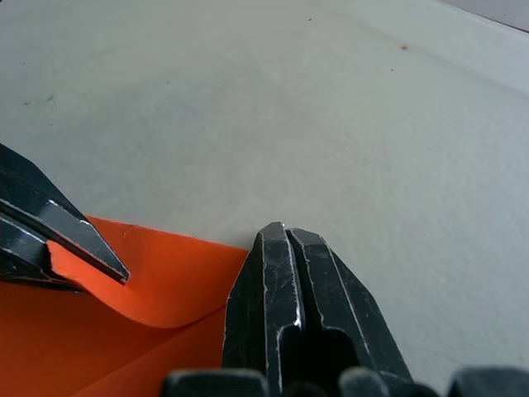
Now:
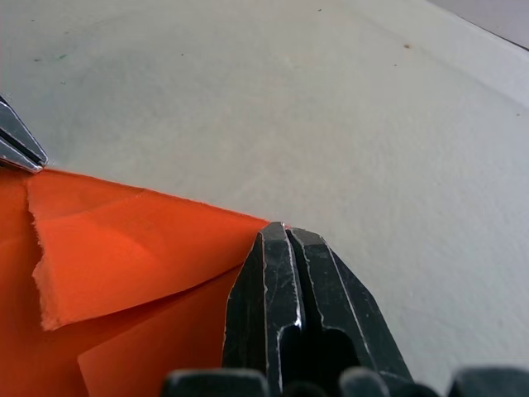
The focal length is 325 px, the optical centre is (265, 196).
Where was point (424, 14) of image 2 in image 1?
[422, 10]
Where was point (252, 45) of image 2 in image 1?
[239, 64]
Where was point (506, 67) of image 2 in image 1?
[516, 58]
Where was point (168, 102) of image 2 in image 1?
[154, 133]
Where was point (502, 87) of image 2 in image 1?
[512, 81]
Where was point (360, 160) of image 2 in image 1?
[355, 178]
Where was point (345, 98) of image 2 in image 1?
[337, 111]
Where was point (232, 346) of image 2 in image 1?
on the gripper
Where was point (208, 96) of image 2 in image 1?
[194, 122]
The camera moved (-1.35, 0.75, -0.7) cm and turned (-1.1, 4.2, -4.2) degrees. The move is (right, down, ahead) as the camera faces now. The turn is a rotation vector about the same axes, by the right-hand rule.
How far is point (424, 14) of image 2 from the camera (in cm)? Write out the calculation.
In image 1: (422, 10)
Lens distortion: small
Without the rotation = (422, 10) rotated by (1.1, -4.2, 4.2) degrees = (408, 19)
Disparity in x = 408 - 424 = -16 px
Pixels from centre = 408 - 265 = 143 px
Depth = (focal length · move right - pixels from centre · move ahead) / disparity = (325 · (-1.35) - 143 · (-0.7)) / (-16) = (-438.75 - (-100.1)) / (-16) = -338.65 / (-16) = 21.2 cm
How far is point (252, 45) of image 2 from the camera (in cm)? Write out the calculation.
In image 1: (239, 64)
Lens distortion: small
Without the rotation = (239, 64) rotated by (1.1, -4.2, 4.2) degrees = (225, 53)
Disparity in x = 225 - 252 = -27 px
Pixels from centre = 225 - 265 = -40 px
Depth = (focal length · move right - pixels from centre · move ahead) / disparity = (325 · (-1.35) - (-40) · (-0.7)) / (-27) = (-438.75 - 28) / (-27) = -466.75 / (-27) = 17.3 cm
